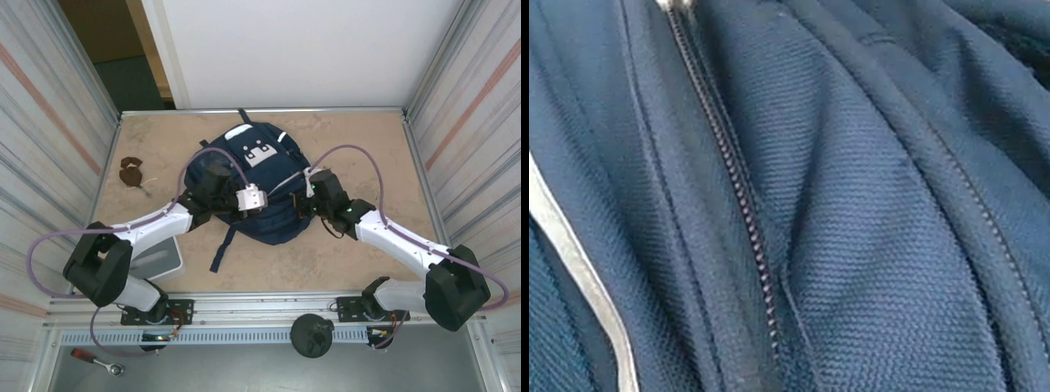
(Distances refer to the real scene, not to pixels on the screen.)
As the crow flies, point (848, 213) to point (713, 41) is two inches.
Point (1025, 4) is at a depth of seven inches.
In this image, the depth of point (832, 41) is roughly five inches.
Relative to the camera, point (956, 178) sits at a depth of five inches.
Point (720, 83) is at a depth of five inches.
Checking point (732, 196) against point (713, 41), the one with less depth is point (732, 196).
